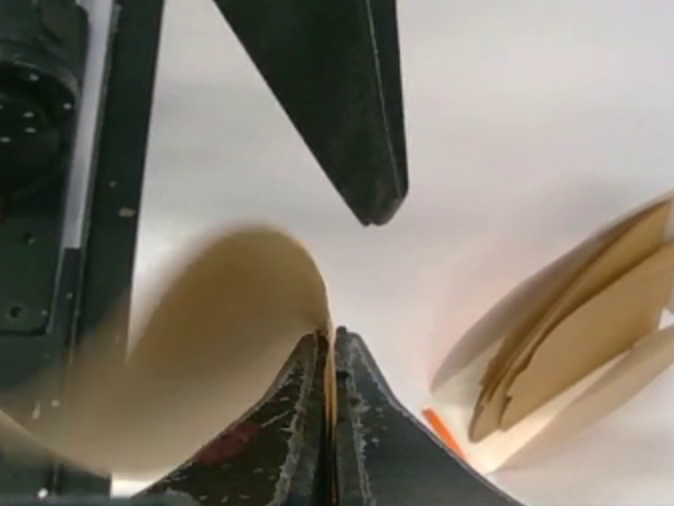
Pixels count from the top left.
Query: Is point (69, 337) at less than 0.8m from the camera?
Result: yes
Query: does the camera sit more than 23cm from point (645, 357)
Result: yes
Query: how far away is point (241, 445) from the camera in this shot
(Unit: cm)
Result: 9.3cm
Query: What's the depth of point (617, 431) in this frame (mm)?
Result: 440mm
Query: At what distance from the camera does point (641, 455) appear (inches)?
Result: 17.2in
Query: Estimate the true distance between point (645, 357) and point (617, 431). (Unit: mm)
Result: 69mm
